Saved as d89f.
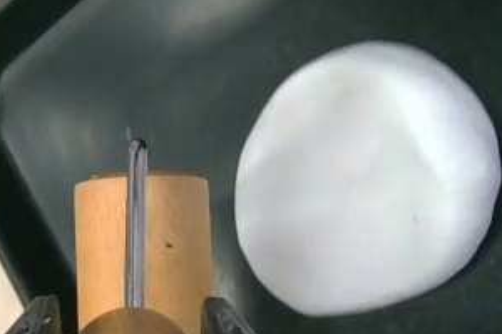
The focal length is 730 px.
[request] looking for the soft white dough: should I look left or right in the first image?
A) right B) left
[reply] A)
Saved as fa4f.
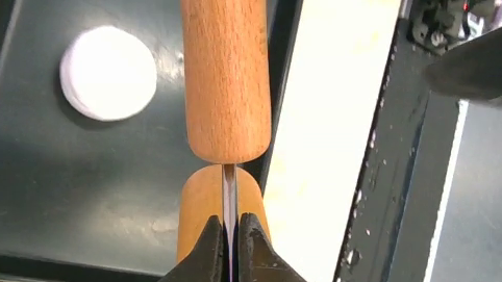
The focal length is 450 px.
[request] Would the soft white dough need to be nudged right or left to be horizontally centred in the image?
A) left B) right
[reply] B)
